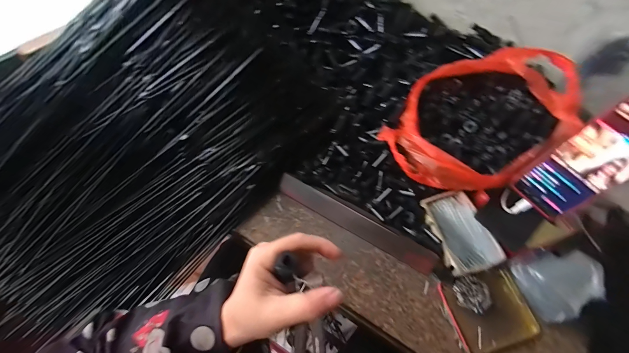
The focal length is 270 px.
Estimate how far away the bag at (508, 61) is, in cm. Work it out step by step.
Opposite edges: (382, 126), (582, 126)
Actual size: about 32.4 cm
Size in the image = 582 - 382 = 200 px
Distance from the camera = focal length * actual size / size in the image = 270 * 32.4 / 200 = 43.7 cm
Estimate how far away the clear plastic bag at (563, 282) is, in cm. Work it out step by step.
Opposite edges: (510, 270), (603, 270)
Actual size: about 14.2 cm
Size in the image = 603 - 510 = 93 px
Distance from the camera = focal length * actual size / size in the image = 270 * 14.2 / 93 = 41.2 cm
